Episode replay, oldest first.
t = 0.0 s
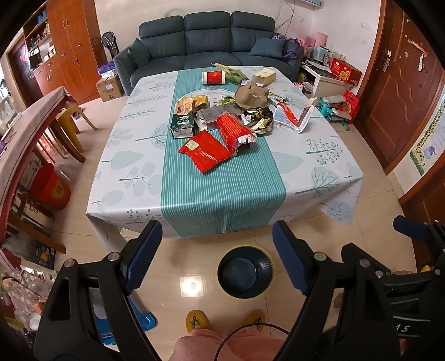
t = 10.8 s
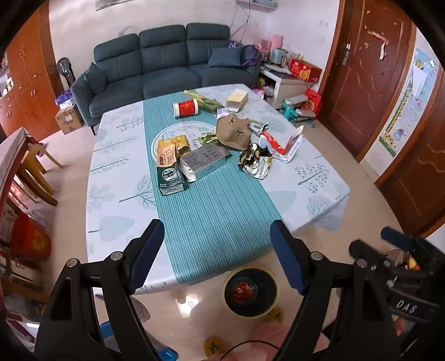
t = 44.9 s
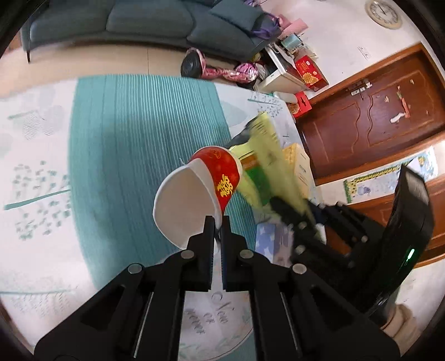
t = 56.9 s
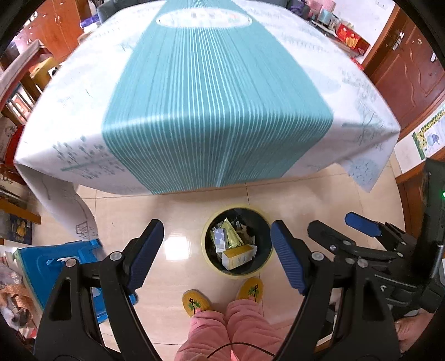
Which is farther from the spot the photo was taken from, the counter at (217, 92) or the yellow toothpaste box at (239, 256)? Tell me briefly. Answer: The yellow toothpaste box is the more distant one.
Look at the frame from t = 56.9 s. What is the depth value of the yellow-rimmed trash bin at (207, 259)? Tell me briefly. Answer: About 0.52 metres from the camera.
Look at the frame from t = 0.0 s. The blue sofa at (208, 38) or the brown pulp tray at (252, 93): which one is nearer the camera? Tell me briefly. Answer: The brown pulp tray is nearer.
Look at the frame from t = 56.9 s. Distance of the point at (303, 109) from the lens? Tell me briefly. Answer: Estimated at 0.17 metres.
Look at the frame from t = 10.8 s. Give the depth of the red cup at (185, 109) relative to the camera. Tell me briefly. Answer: It's roughly 0.56 metres from the lens.
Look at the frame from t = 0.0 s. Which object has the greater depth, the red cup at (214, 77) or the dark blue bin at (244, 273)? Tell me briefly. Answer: The farther one is the dark blue bin.
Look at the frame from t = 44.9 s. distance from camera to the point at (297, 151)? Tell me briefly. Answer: 0.34 metres or so.
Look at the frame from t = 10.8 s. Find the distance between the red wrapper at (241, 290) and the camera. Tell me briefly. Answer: 0.84 metres or so.
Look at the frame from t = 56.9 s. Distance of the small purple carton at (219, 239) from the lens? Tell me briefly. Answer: Estimated at 0.64 metres.
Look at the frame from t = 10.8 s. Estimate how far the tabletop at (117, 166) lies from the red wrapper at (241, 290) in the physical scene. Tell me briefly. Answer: Around 0.93 metres.
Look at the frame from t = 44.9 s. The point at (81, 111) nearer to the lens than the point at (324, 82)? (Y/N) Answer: Y
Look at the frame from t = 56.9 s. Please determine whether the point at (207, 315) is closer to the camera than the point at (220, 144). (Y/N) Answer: N
